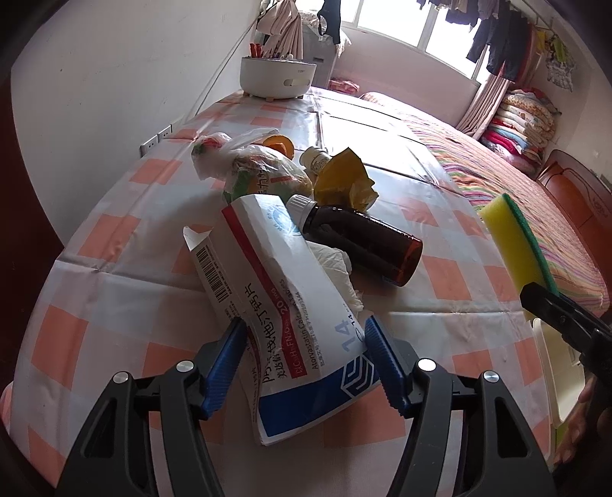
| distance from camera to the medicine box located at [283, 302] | 4 inches |
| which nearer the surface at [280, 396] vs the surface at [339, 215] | the surface at [280, 396] |
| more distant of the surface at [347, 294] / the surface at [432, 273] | the surface at [432, 273] |
